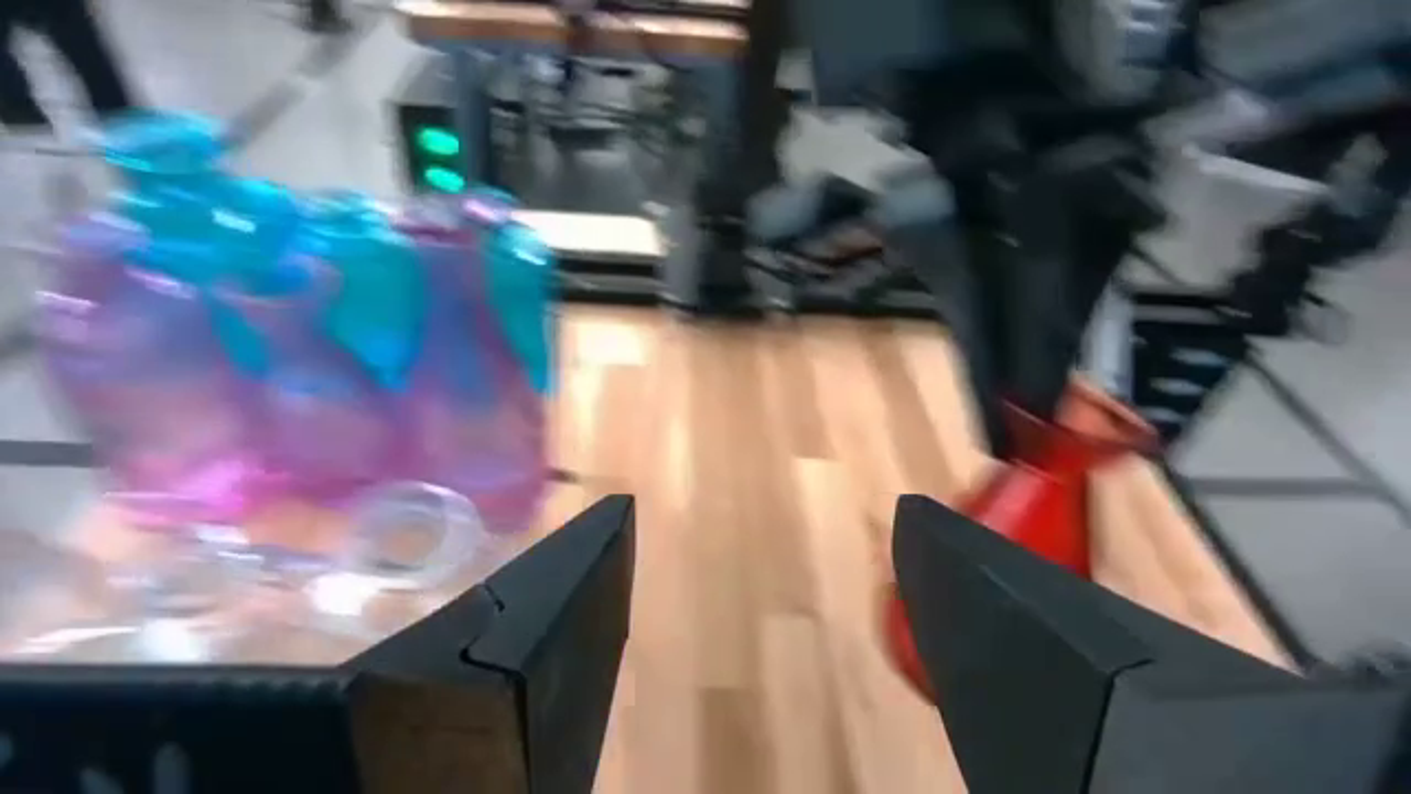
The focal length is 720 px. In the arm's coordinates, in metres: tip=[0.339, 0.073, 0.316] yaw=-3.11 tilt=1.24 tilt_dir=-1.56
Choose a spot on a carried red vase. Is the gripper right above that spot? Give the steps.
Carried red vase: at (1037, 519)
Spot straight below the gripper: below the image
Offset right in the image ≈ 0.087 m
Offset up in the image ≈ 0.066 m
Image right, in the arm's axes = (cos(yaw), sin(yaw)) = (cos(-3.11), sin(-3.11)) = (-1.000, -0.032)
Image up, in the arm's axes = (-sin(yaw), cos(yaw)) = (0.032, -1.000)
Move = offset right × image right + offset up × image up = 0.087 × (-1.000, -0.032) + 0.066 × (0.032, -1.000) = (-0.085, -0.069) m
New position = tip + move = (0.339, 0.073) + (-0.085, -0.069) = (0.254, 0.004) m
Distance to move = √((-0.085)² + (-0.069)²) = 0.109 m
Lined up (within 0.02 m)? 0.109 ≥ 0.02, so no
